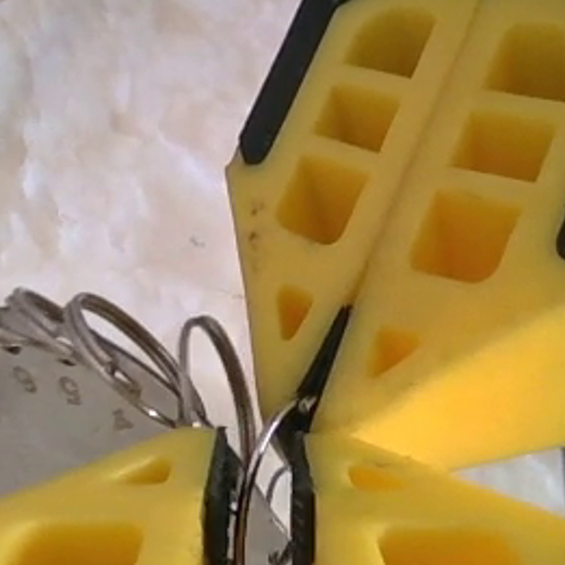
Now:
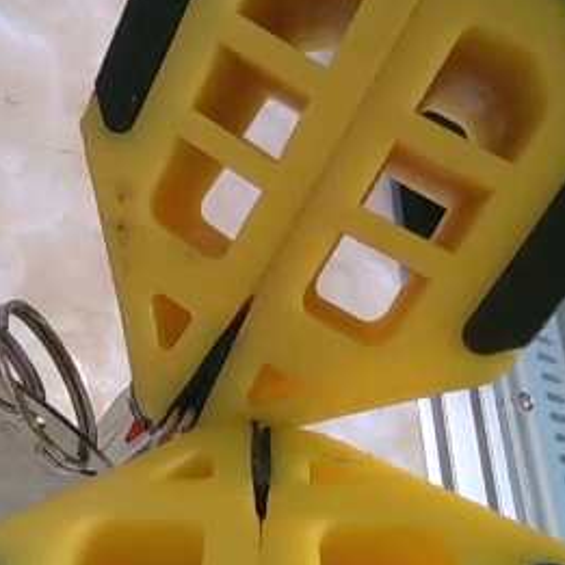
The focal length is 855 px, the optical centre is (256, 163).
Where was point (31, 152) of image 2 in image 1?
[209, 293]
